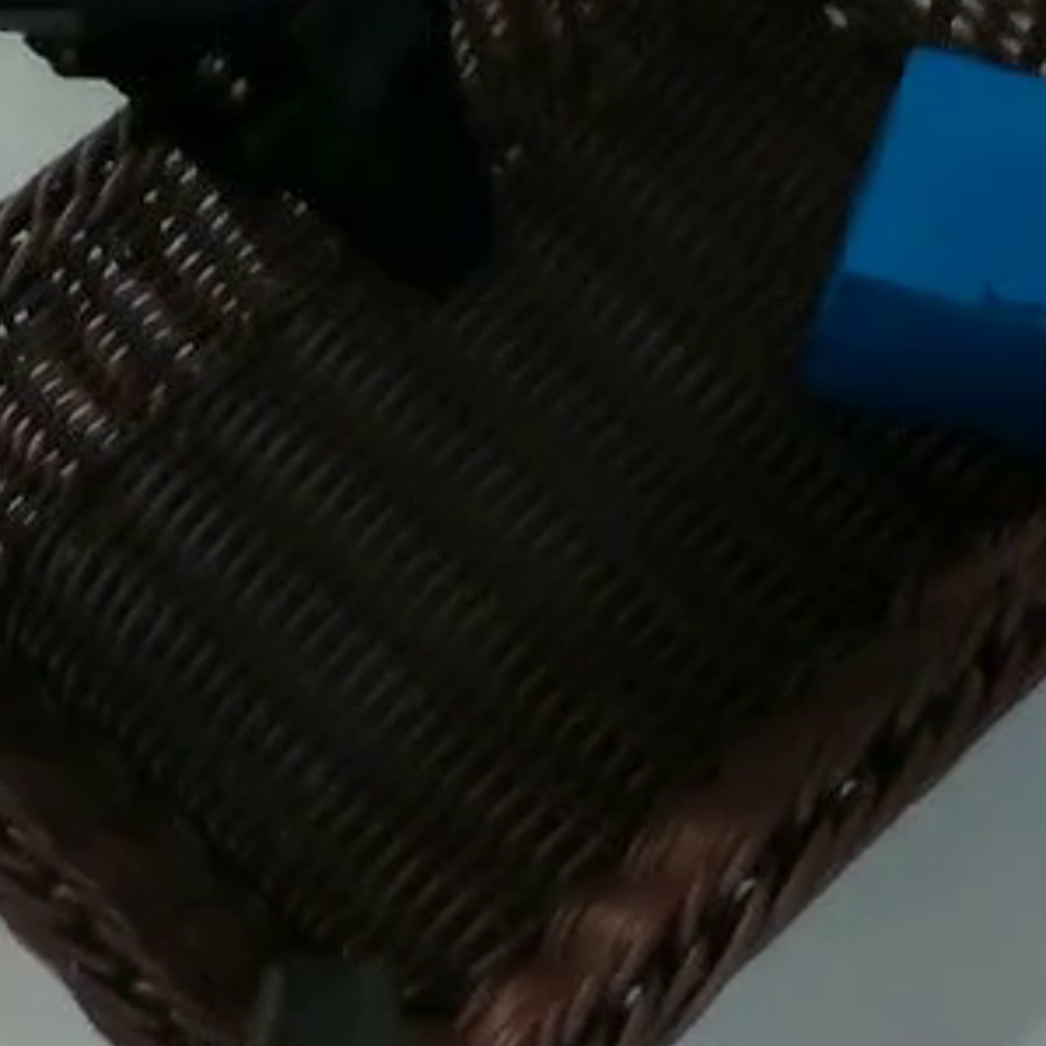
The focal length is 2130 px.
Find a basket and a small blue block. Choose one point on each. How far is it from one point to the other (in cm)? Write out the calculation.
Basket: at (477, 641), depth ≈ 44.0 cm
Small blue block: at (981, 295), depth ≈ 39.8 cm
Gap across the image ≈ 11.1 cm
Depth gap = 44.0 - 39.8 = 4.2 cm
Distance = sqrt(gap across the image^2 + depth gap^2) = sqrt(11.1^2 + 4.2^2) = 11.9 cm
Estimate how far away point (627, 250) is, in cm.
47.1
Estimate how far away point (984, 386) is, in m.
0.424
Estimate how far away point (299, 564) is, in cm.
44.9
